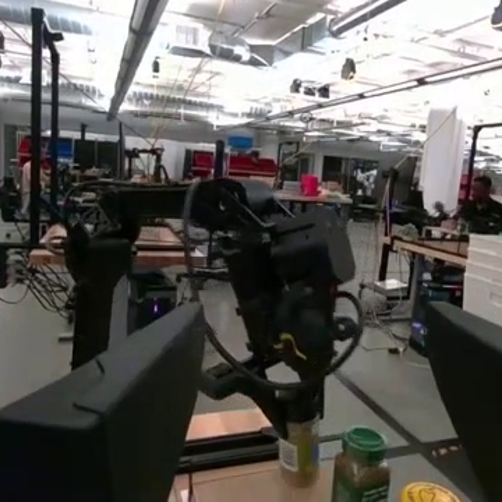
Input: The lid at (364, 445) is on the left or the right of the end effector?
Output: Right, no doubt.
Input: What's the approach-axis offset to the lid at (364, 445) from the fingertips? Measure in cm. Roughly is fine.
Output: 25 cm or so.
